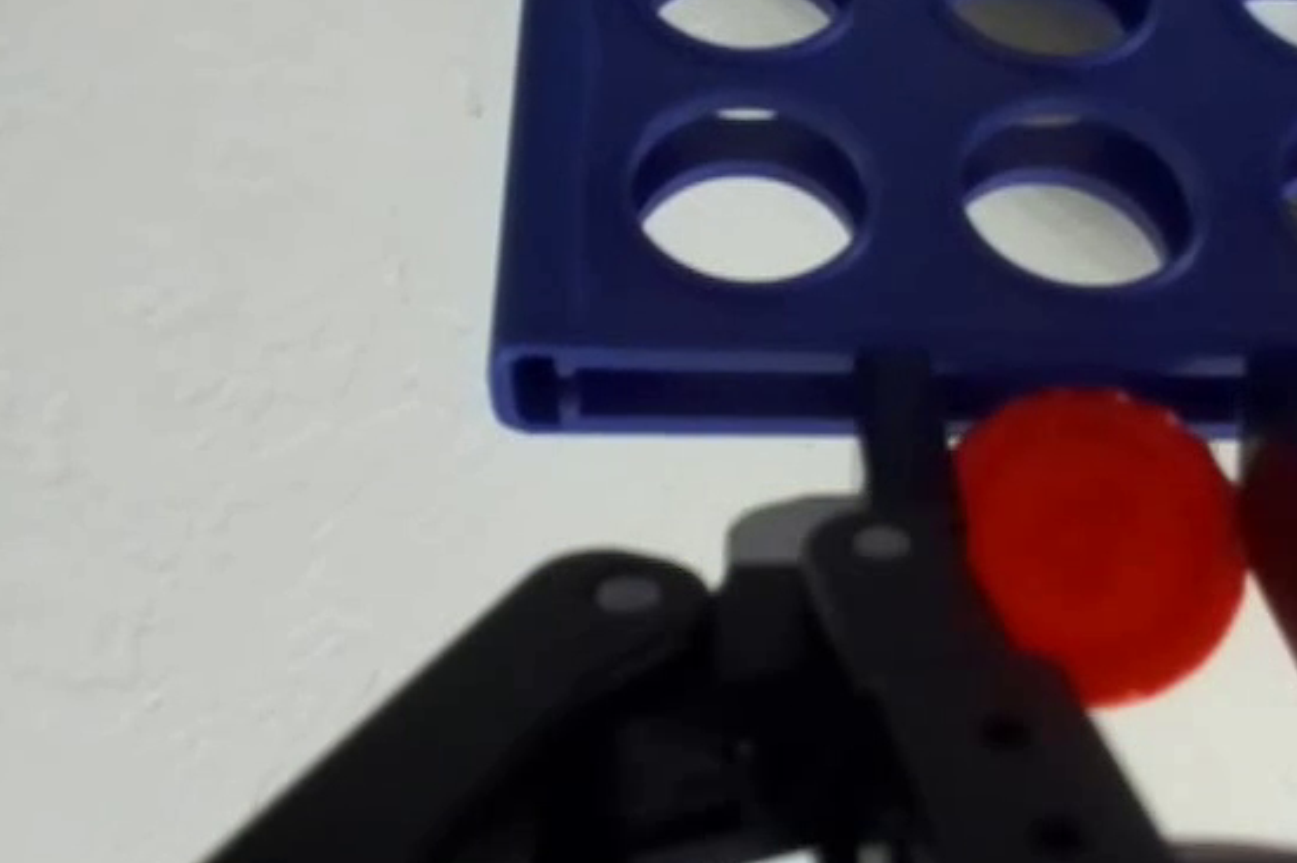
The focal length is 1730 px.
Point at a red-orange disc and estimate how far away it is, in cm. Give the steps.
Location: (1109, 562)
Edges: (1076, 391), (1131, 698)
Span in pixels = sqrt((1131 - 1076)^2 + (698 - 391)^2) = 312 px
Actual span: about 2.9 cm
Distance from the camera = focal length * actual span / span in pixels = 1730 * 2.9 / 312 = 16.1 cm
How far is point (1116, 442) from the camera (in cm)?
16.0
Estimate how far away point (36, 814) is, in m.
0.25
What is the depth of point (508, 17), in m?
0.36
